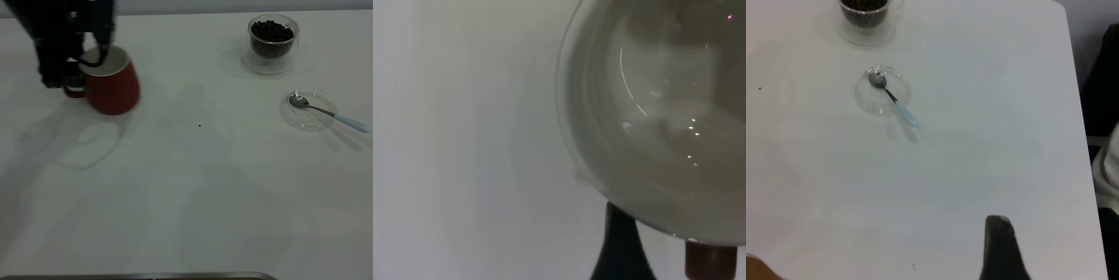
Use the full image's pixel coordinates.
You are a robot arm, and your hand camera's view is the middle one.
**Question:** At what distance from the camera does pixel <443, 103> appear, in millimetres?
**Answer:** Approx. 224 millimetres

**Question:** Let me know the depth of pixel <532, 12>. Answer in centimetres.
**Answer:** Approx. 18.6 centimetres

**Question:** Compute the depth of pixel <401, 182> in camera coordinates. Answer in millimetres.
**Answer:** Approx. 257 millimetres

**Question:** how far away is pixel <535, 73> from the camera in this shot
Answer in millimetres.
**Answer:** Approx. 197 millimetres

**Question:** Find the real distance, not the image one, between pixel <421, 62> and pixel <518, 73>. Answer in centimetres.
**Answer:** Approx. 6.5 centimetres

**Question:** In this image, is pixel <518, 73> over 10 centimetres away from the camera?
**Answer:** Yep

